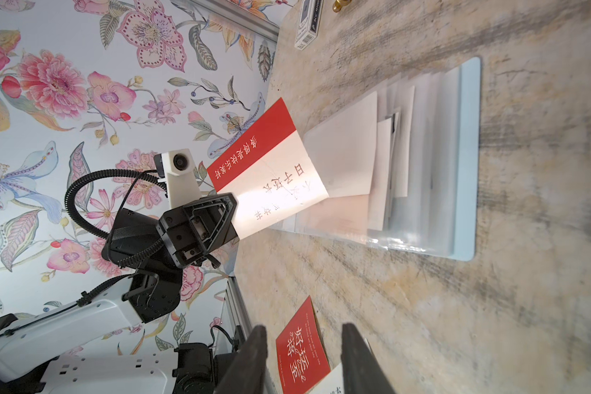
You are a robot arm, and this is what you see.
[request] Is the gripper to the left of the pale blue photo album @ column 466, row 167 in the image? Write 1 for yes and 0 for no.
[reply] 1
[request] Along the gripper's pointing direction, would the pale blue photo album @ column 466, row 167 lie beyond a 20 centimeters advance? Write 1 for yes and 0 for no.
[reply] 0
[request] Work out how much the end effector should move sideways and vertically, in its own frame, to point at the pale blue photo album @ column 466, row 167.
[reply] right by 12.1 centimeters and up by 3.2 centimeters
